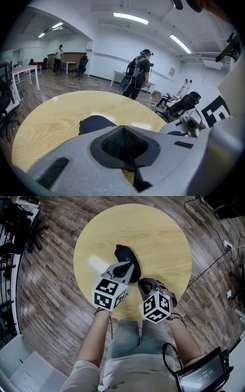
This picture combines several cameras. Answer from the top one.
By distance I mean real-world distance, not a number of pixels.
Prompt: What distance is there between point (148,48) and point (79,52)?
Response: Around 14.0 feet, point to point.

Prompt: What distance is there between point (74,97) and point (137,122)?
Response: Around 1.0 feet, point to point.

Prompt: What distance is there between point (93,87) and point (100,71)?
Response: Around 5.5 feet, point to point.

Prompt: Would point (79,52) be more than 17 feet from the camera in this shot? (Y/N)
Response: N

Prompt: Give the depth of point (137,122) relative to the camera.
Response: That's 0.7 feet.

